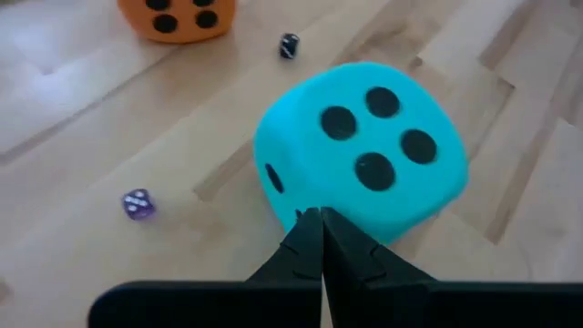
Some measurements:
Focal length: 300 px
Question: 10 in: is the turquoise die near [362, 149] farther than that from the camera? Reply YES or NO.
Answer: NO

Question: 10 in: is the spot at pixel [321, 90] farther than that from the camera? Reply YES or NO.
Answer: NO

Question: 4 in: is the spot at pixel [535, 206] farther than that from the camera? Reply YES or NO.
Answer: YES

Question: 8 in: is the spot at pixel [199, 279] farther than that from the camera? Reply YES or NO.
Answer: NO

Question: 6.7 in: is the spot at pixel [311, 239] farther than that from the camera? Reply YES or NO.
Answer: NO

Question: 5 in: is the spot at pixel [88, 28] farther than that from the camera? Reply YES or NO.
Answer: YES

